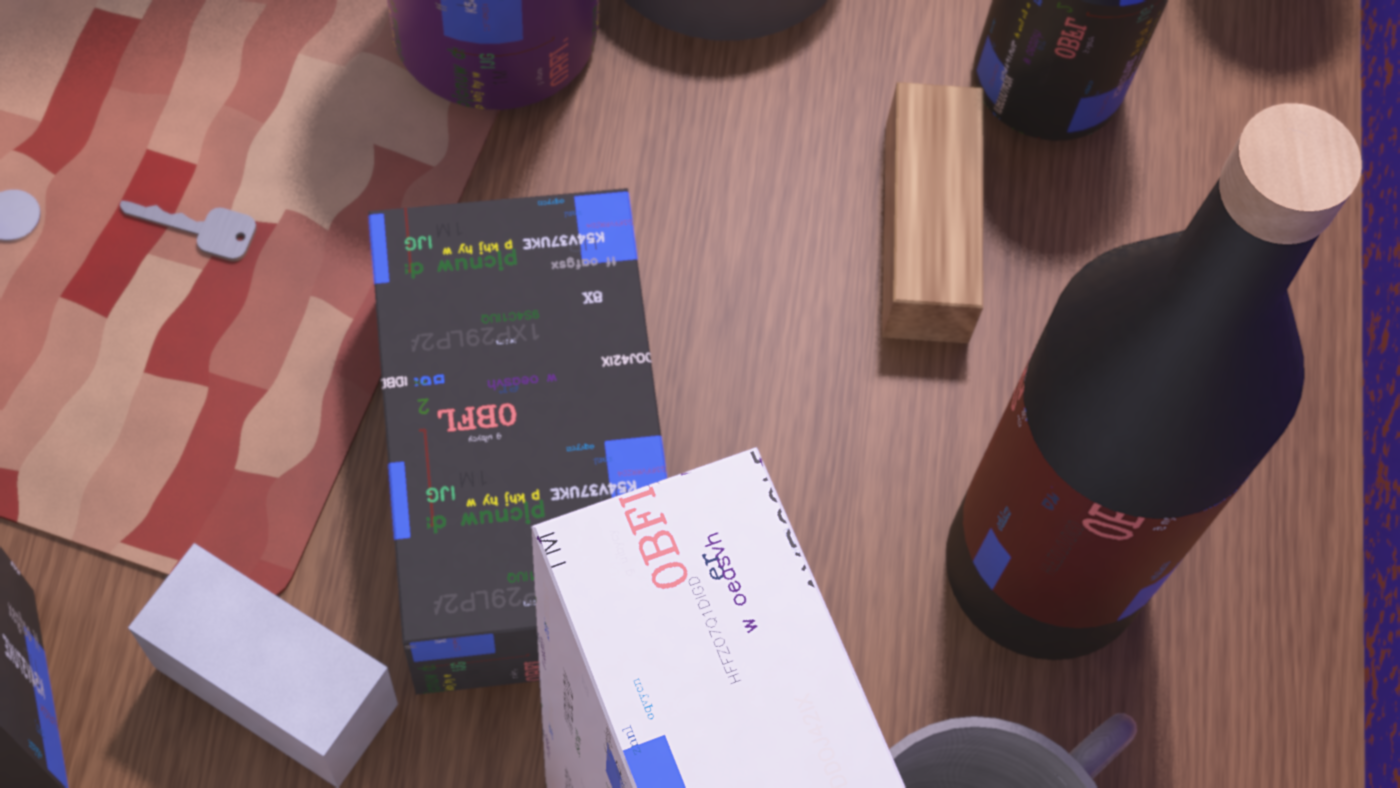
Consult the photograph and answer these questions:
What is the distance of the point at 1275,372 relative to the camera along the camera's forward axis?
0.584 meters

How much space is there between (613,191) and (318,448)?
147mm

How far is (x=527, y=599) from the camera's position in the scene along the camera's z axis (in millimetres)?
699

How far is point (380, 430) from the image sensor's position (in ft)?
2.600

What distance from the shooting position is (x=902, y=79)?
0.867m

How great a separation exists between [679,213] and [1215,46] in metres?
0.240

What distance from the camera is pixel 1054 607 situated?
2.357 ft

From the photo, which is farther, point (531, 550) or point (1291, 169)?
point (531, 550)

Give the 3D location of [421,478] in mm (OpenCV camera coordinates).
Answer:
(-94, 29, 714)

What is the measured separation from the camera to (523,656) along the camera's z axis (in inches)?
28.46

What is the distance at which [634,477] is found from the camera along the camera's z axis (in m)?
0.718

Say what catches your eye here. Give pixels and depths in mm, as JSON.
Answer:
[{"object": "key", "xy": [208, 231], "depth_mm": 815}, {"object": "box", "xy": [504, 409], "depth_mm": 726}]

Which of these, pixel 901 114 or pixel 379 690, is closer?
pixel 379 690

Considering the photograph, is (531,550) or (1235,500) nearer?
(531,550)

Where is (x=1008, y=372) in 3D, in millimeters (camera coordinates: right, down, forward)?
(120, -8, 816)

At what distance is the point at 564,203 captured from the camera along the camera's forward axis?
2.491 feet

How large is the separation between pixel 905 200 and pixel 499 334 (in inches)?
6.80

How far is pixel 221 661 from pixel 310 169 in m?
0.220
